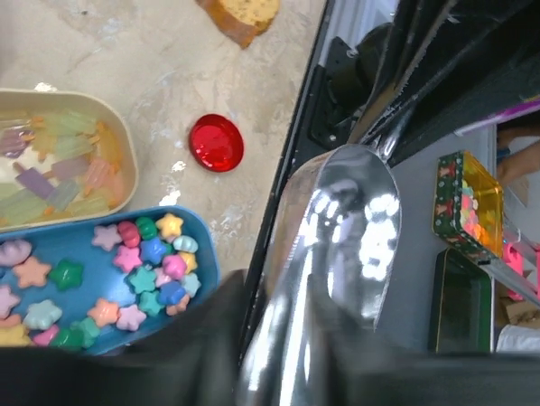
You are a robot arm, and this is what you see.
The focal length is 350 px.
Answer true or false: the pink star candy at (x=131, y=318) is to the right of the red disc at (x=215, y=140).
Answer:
false
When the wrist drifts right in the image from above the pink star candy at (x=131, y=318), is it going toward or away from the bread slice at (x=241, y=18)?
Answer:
toward
